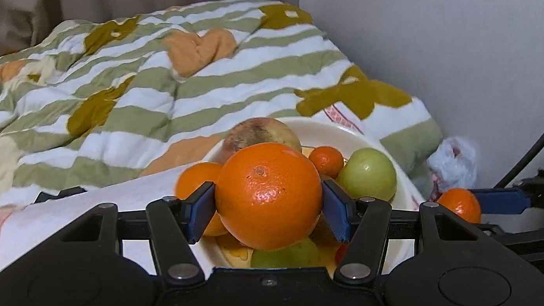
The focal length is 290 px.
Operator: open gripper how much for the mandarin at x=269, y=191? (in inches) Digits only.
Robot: 2.0
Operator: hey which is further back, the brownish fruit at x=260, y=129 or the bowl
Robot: bowl
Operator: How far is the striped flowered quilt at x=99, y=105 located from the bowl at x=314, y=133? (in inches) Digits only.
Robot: 21.7
